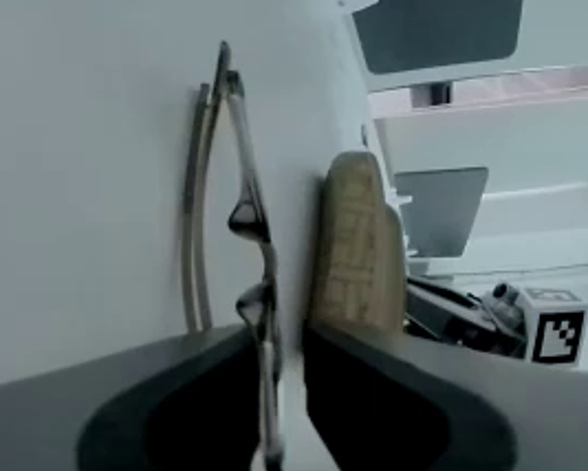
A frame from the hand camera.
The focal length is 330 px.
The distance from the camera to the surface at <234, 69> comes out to 154 mm.
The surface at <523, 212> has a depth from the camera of 1364 mm.
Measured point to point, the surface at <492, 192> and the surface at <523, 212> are 178 mm apart.
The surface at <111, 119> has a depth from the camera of 90 mm.
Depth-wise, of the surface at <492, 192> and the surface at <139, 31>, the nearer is the surface at <139, 31>.
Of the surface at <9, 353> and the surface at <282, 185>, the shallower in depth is the surface at <9, 353>.
